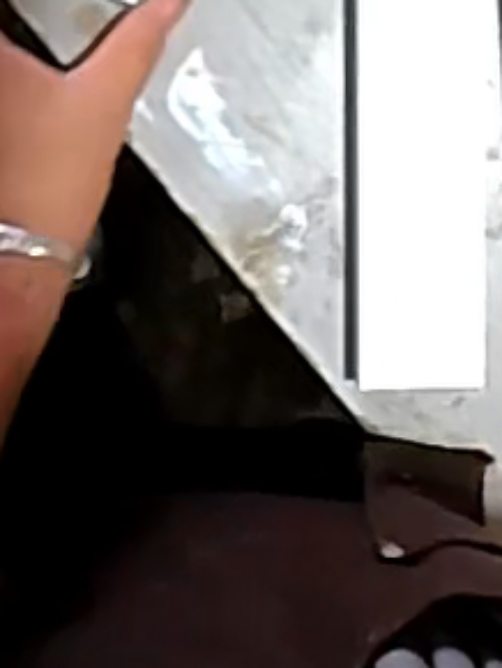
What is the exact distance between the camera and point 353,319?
50.4 cm

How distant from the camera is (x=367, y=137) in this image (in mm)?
485

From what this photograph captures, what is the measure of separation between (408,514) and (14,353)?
0.15 metres

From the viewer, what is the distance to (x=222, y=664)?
0.43 m

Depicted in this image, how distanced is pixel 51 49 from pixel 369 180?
13.1 centimetres

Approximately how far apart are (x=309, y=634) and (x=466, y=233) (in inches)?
6.28

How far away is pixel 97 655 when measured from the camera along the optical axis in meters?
0.45

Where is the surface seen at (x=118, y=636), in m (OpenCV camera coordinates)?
(-0.044, 0.100, 0.453)

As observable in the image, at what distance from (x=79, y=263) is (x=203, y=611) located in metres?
0.13

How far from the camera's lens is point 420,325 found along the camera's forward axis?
0.50 meters

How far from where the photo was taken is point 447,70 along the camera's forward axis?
1.586ft

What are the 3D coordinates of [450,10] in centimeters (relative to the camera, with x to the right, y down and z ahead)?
(7.6, -12.2, 47.8)

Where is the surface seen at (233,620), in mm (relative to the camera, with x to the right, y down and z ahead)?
(-6, 95, 453)

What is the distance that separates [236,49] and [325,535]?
0.18 metres

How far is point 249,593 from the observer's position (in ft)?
1.53

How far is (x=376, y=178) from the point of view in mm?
488

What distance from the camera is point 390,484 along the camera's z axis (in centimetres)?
49.1
